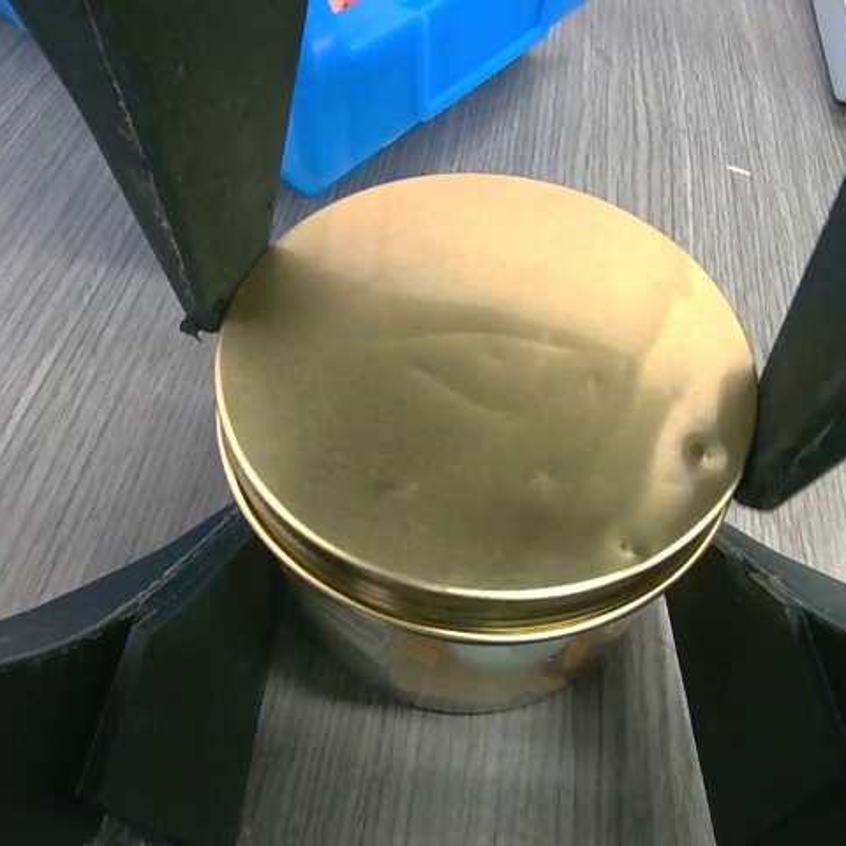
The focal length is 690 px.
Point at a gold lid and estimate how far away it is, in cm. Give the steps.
Position in the image: (485, 386)
Edge pixels: (217, 401), (755, 401)
Size in pixels = 755 - 217 = 538 px
Real size ~ 7.7 cm
Distance from the camera = focal length * real size / size in pixels = 690 * 7.7 / 538 = 9.9 cm
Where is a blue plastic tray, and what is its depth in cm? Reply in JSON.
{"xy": [383, 62], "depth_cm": 17.3}
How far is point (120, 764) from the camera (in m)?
0.072
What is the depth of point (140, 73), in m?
0.073
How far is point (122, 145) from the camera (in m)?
0.080
